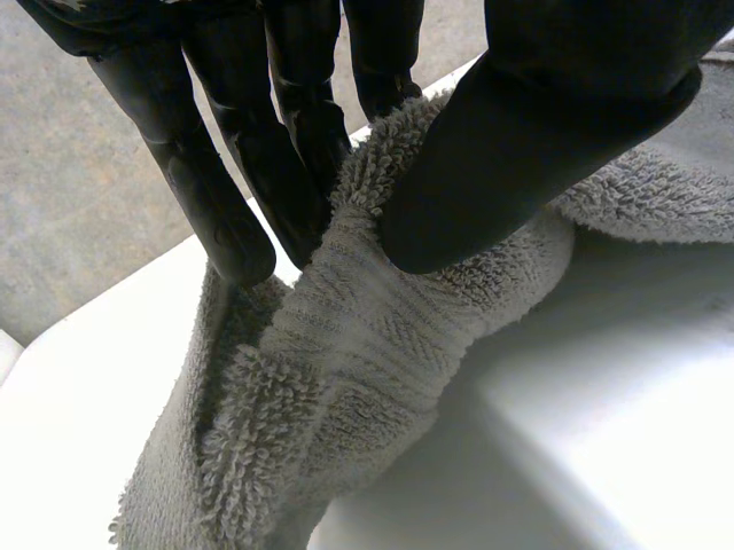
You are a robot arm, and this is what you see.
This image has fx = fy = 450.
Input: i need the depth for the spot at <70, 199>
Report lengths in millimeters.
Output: That's 658 mm.
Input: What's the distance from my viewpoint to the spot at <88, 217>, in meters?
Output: Looks like 0.674 m.
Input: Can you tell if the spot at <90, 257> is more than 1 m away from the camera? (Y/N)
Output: N
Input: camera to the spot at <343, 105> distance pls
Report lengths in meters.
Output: The depth is 0.763 m.
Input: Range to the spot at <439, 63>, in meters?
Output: That's 0.802 m.
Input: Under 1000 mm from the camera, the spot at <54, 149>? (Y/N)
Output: Y
